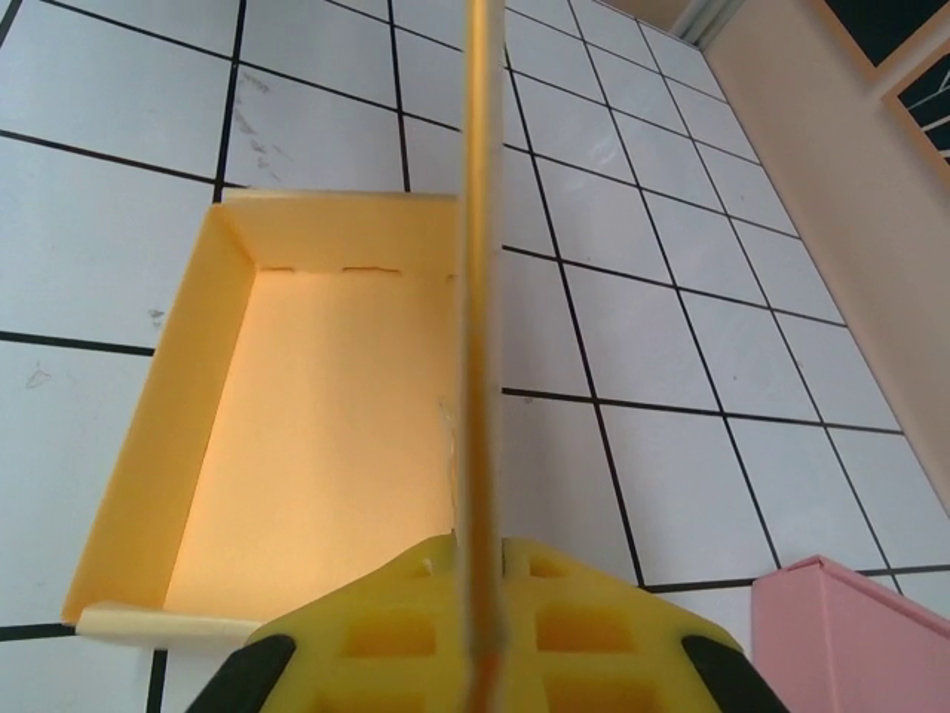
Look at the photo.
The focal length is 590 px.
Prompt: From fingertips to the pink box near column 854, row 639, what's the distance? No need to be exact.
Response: Something like 10 inches.

